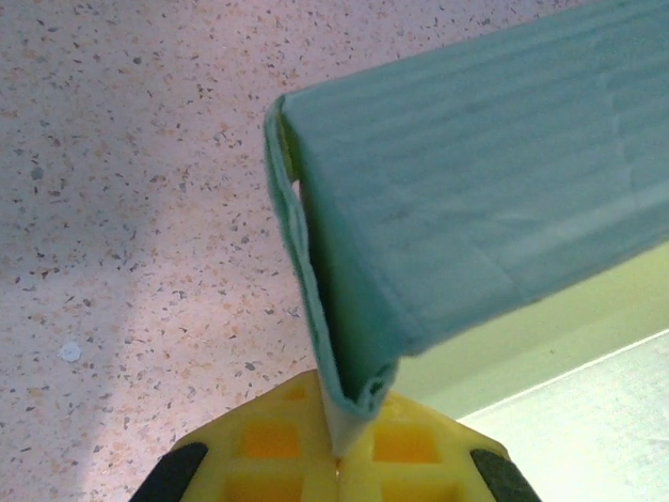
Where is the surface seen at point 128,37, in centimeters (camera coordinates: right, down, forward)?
(-8.9, -9.2, 17.7)

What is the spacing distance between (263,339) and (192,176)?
8.0 cm

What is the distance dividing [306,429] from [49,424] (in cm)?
14.5

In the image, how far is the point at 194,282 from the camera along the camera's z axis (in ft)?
0.60

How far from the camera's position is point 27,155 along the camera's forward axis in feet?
0.53

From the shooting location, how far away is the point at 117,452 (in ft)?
0.55

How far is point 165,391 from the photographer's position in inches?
6.94

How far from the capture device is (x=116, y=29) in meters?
0.17

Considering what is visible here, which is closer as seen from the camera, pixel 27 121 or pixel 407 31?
pixel 27 121

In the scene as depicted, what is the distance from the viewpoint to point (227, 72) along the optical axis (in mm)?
193

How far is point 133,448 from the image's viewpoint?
0.559 feet

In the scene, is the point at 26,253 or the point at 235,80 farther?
the point at 235,80

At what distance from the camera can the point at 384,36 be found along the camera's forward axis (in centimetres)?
22.6

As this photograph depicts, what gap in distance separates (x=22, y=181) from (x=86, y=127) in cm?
3.2

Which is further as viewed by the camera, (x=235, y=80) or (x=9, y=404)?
(x=235, y=80)

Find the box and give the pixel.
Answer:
(493, 177)

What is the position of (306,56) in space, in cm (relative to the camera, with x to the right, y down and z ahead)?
(-1.4, -9.8, 20.8)

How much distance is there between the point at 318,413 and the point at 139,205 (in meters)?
0.14
